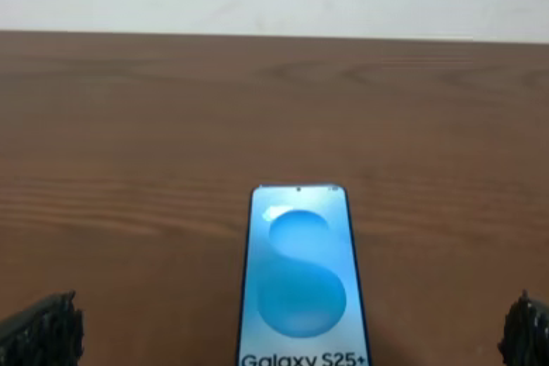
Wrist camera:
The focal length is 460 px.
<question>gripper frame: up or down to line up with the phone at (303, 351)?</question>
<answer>For pointing at the phone at (303, 351), the required vertical shift in gripper coordinates is down.</answer>
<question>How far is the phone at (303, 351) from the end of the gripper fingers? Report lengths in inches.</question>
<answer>The phone at (303, 351) is located 6.9 inches from the end effector's fingertips.</answer>
